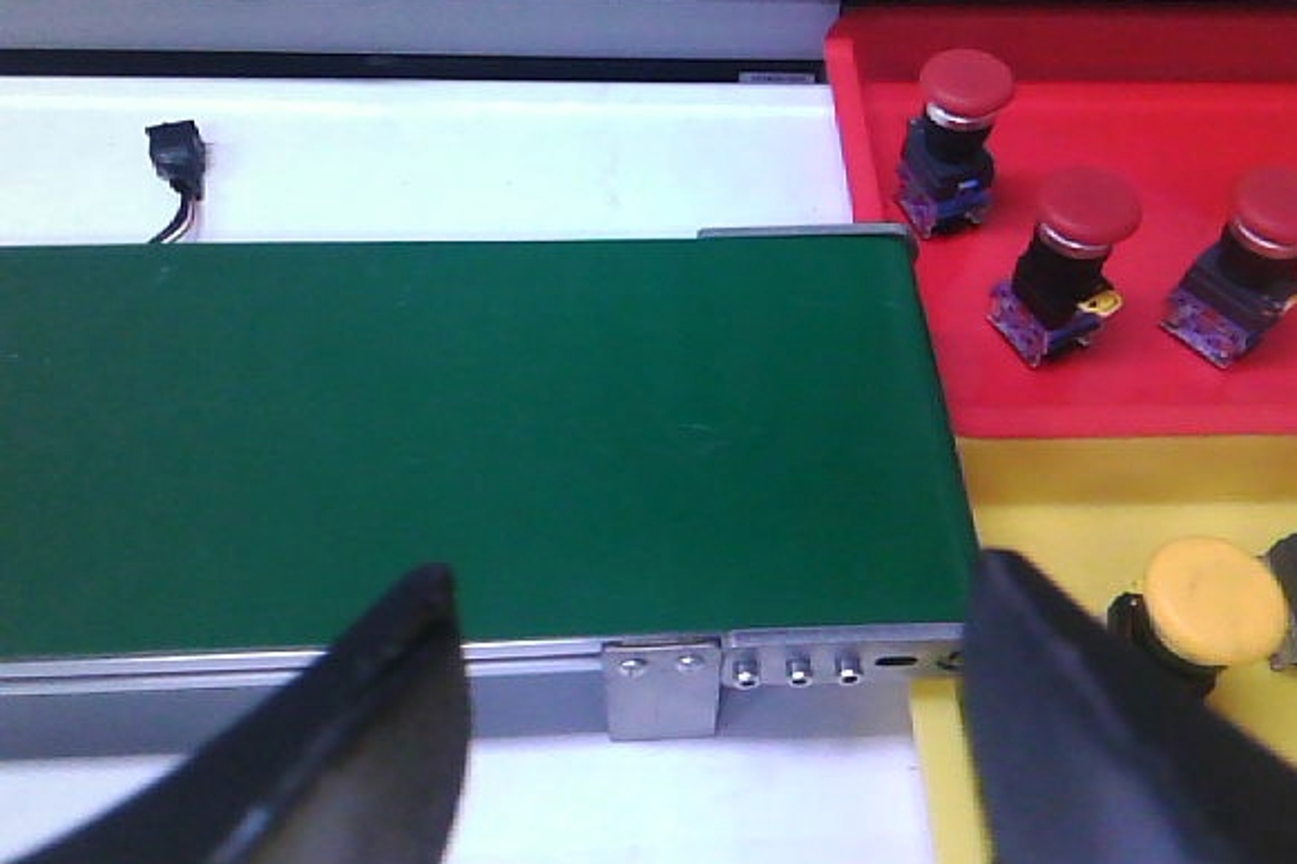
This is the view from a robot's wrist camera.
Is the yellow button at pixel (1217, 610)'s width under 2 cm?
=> Nope.
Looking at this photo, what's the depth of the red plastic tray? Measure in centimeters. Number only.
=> 55.4
